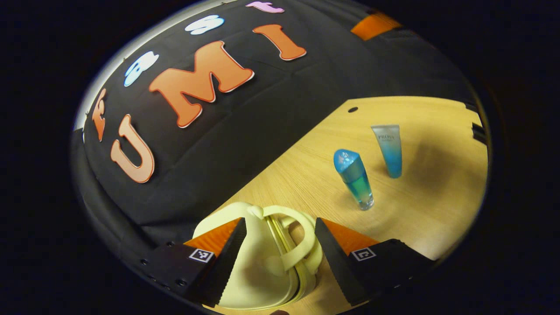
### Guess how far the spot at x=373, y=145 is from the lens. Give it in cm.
34.2 centimetres

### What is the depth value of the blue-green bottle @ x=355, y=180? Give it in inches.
6.8 inches

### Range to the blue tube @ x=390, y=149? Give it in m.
0.199 metres

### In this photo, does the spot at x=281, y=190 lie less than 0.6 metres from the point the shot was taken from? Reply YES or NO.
YES

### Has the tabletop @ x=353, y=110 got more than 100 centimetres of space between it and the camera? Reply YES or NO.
NO

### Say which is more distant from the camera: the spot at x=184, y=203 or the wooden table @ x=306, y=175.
The spot at x=184, y=203

